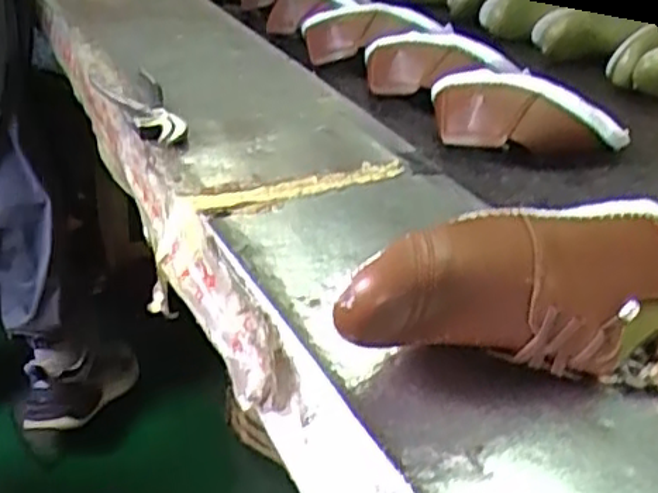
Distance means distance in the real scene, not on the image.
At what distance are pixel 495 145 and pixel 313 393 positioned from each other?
0.400 meters

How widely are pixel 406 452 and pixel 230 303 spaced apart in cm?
16.8

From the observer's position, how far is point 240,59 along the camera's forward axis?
0.866 meters

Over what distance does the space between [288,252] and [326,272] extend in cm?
3.8

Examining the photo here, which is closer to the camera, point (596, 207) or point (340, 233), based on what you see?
point (596, 207)

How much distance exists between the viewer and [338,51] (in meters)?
0.927

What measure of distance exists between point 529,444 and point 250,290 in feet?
0.656

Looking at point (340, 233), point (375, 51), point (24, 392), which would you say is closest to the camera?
point (340, 233)

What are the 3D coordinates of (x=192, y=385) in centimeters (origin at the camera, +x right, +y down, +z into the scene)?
(-21.5, 21.9, 127.4)

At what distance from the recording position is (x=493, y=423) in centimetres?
43.3

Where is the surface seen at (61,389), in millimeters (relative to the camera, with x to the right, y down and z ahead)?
(-405, 216, 1217)

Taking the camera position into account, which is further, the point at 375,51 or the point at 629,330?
the point at 375,51

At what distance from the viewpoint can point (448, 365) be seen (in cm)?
47.3

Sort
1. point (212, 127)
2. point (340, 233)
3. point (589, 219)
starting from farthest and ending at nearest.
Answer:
point (212, 127) > point (340, 233) > point (589, 219)

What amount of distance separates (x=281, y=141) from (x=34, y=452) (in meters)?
0.778

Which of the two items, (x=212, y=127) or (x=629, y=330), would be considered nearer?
(x=629, y=330)

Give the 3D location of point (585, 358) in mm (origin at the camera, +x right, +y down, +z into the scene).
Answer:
(137, 60, 438)

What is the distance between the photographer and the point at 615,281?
0.437 metres

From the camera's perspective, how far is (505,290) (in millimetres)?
420

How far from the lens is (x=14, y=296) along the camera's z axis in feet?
3.983

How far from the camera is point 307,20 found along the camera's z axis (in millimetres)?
946

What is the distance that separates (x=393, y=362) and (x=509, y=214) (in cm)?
10.9

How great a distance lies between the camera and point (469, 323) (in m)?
0.433
